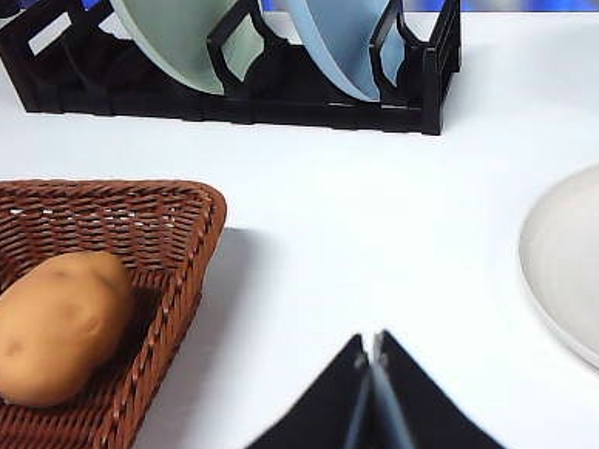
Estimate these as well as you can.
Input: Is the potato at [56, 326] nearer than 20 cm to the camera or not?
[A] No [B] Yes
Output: A
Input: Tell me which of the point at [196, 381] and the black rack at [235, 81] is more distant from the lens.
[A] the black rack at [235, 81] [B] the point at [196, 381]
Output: A
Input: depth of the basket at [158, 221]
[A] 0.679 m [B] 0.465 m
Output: B
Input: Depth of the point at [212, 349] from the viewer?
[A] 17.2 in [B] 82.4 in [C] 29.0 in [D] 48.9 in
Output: A
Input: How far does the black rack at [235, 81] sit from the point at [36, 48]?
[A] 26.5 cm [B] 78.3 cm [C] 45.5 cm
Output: A
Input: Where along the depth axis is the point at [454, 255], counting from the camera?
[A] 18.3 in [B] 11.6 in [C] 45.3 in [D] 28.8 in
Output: A
